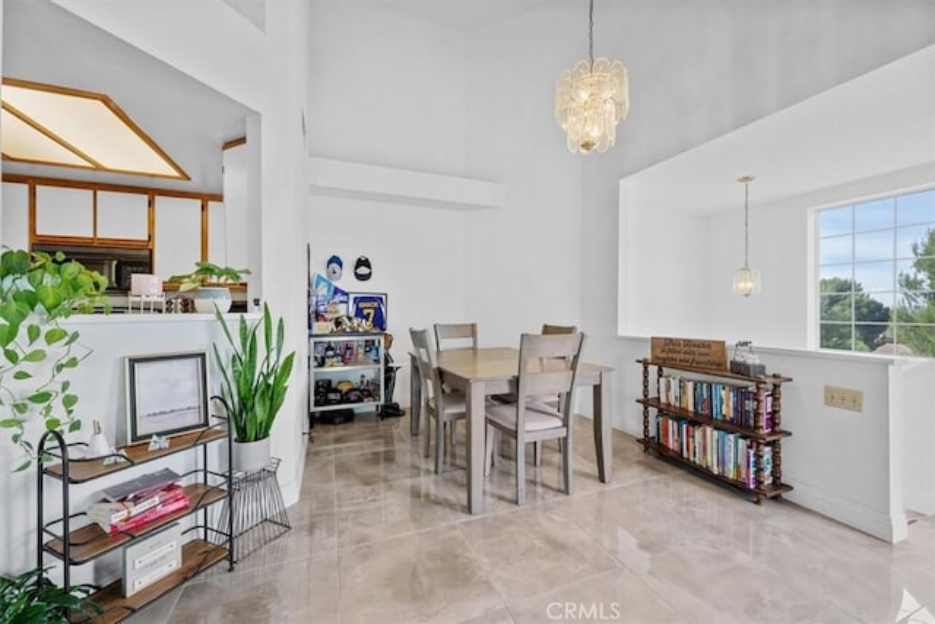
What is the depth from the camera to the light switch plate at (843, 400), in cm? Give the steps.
Edges: (823, 395), (863, 402)
True size across the view: about 22.7 cm
Size in the image = sqrt((863 - 823)^2 + (402 - 395)^2) = 41 px
Focal length: about 420 px
Distance = focal length * true size / size in the image = 420 * 22.7 / 41 = 232.5 cm
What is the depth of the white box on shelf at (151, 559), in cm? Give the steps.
Edges: (179, 524), (123, 595)
True size across the view: about 35.0 cm
Size in the image = sqrt((179 - 123)^2 + (595 - 524)^2) = 90 px
Distance = focal length * true size / size in the image = 420 * 35.0 / 90 = 163.3 cm
